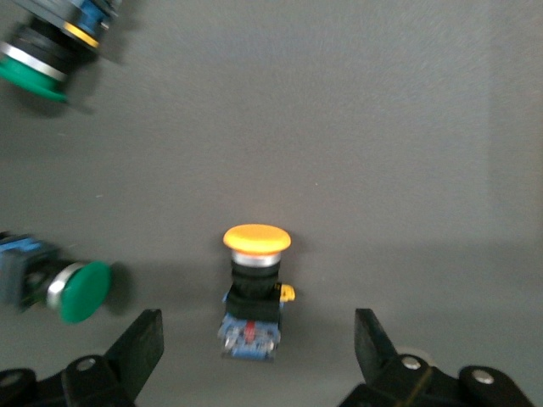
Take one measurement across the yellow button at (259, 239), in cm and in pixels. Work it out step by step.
Real span ≈ 3.9 cm
Edges: (223, 239), (290, 239)
Apparent span = 290 - 223 = 67 px
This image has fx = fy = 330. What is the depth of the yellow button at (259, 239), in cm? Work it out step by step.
Depth = focal length * real span / apparent span = 330 * 3.9 / 67 = 19.2 cm
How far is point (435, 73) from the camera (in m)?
0.195
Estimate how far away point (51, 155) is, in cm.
21.2
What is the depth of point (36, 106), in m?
0.207
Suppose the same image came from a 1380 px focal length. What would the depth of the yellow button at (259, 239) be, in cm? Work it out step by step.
Depth = focal length * real span / apparent span = 1380 * 3.9 / 67 = 80.3 cm
